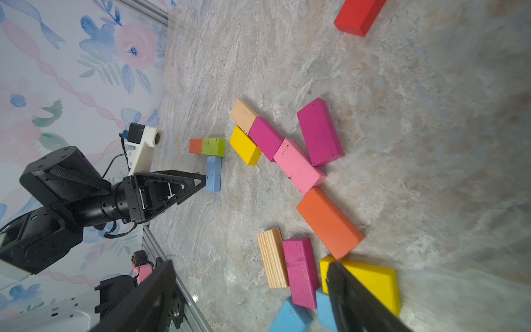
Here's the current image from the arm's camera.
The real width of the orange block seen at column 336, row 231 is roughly 3.2 centimeters.
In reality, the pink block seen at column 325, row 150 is 3.1 centimeters wide.
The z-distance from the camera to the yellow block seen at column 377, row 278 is 14.6 centimeters.
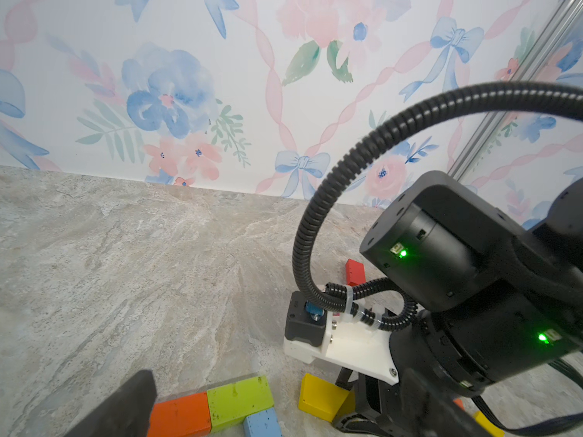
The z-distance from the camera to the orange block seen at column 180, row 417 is 21.4 centimeters.
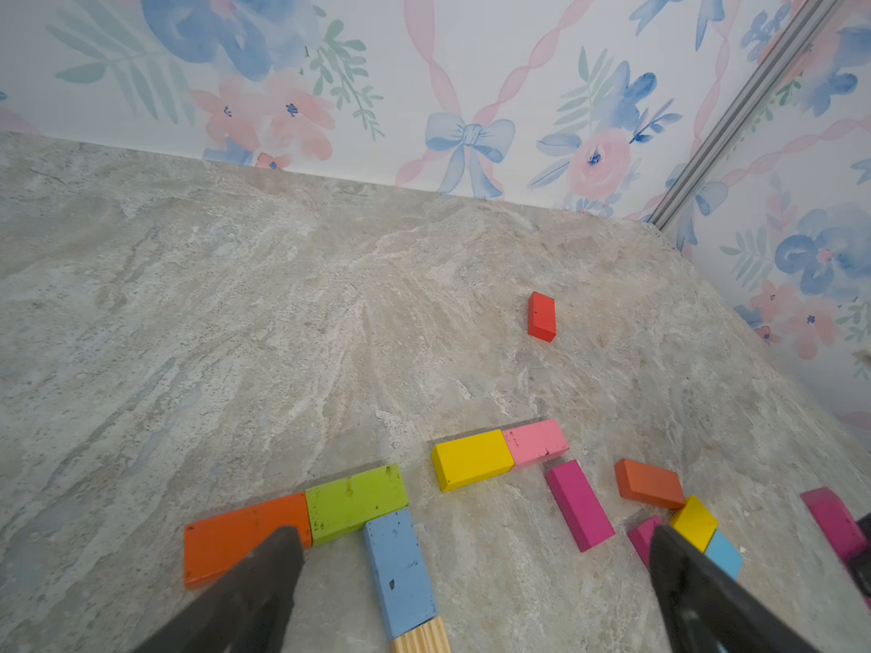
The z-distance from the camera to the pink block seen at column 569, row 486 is 29.0 centimeters.
